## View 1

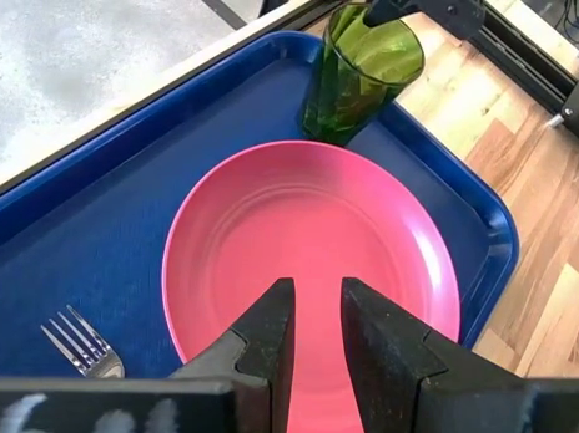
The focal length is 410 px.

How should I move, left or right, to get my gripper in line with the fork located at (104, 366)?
Left
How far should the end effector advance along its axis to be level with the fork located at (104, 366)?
About 5.4 inches
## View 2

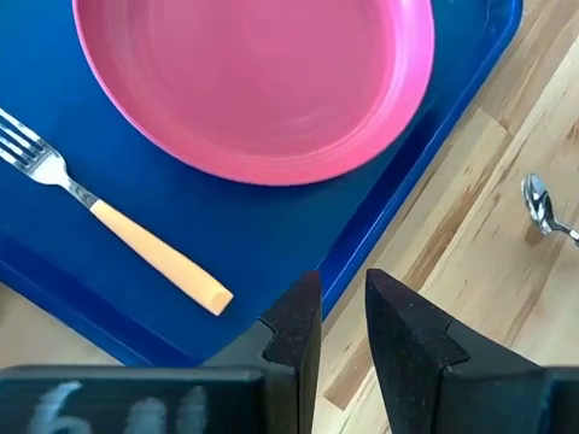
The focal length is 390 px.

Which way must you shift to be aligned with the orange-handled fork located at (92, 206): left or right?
Left
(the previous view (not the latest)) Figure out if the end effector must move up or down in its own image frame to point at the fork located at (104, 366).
Down
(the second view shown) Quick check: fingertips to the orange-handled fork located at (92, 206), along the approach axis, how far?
About 5.8 inches
